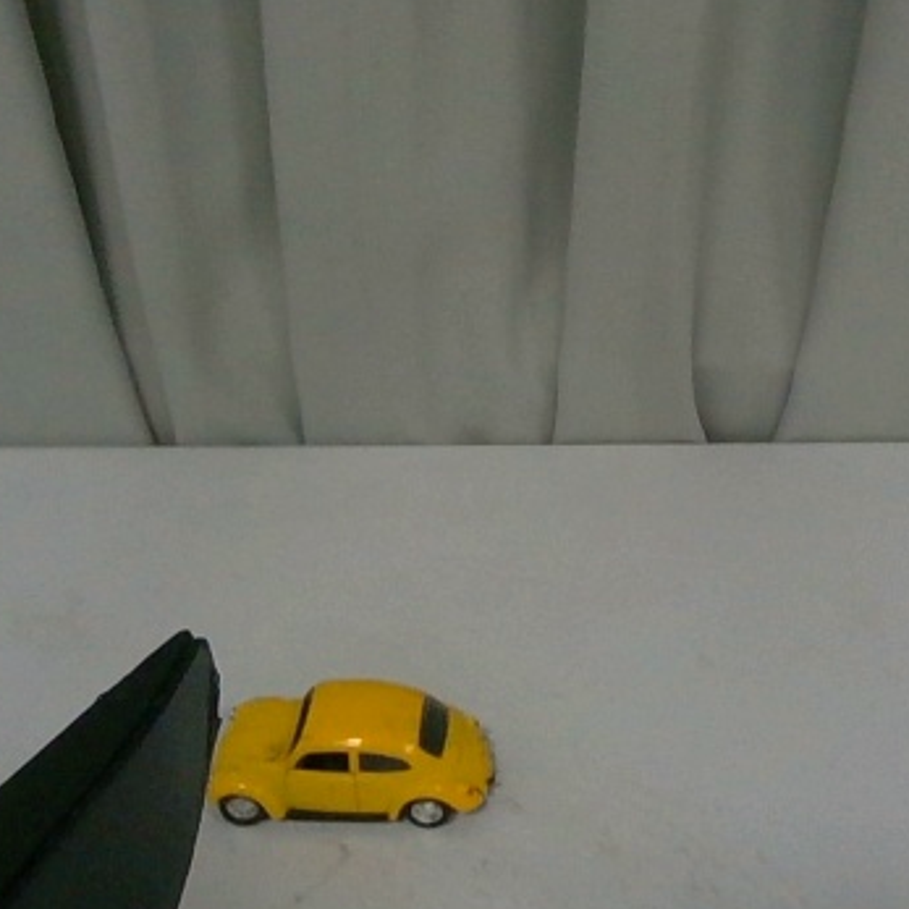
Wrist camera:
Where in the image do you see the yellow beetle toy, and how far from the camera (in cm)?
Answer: (357, 755), 34 cm
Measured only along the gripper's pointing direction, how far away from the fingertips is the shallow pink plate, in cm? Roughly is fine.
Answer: Not visible.
